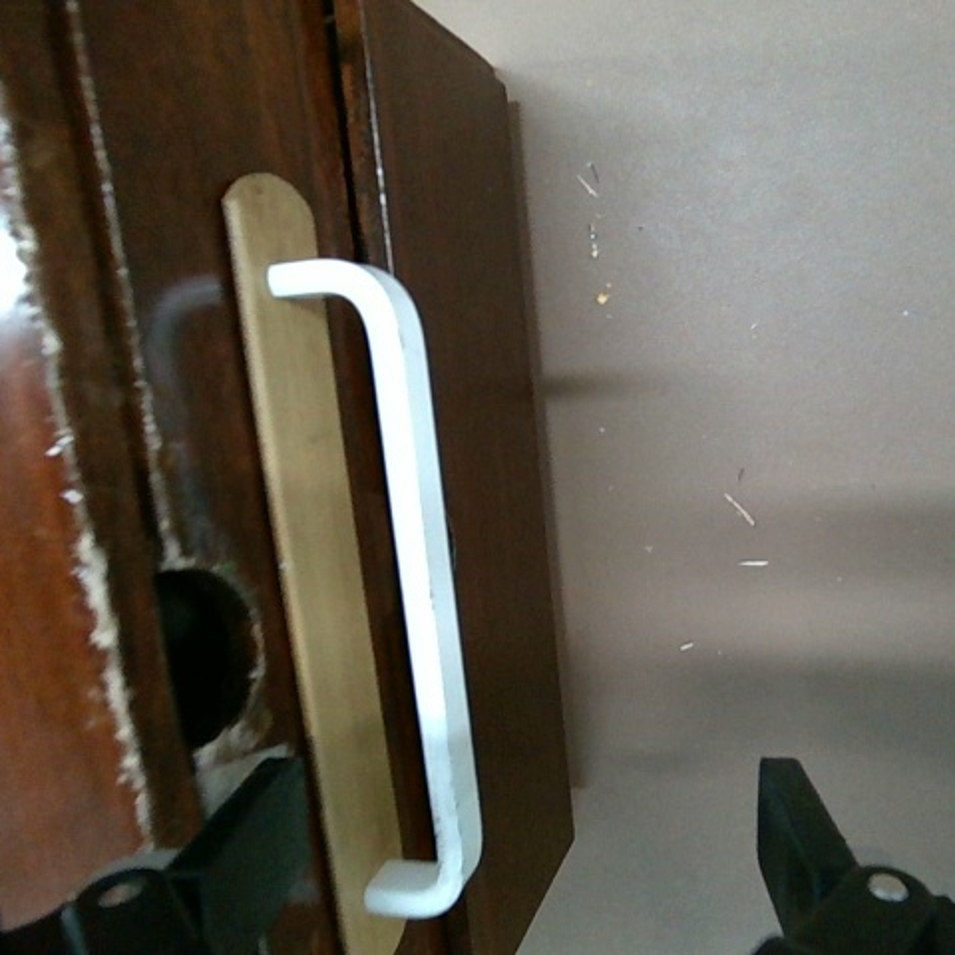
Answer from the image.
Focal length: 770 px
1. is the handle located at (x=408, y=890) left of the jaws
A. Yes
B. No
A.
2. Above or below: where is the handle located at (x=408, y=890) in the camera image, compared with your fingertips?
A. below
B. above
A.
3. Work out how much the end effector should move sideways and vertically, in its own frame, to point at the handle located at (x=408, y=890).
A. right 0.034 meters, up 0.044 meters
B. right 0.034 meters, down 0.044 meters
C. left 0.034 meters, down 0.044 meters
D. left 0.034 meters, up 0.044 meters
C.
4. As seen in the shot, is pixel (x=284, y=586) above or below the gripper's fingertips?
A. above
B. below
A.
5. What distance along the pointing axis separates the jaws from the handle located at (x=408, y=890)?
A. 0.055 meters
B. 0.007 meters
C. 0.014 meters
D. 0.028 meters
D.
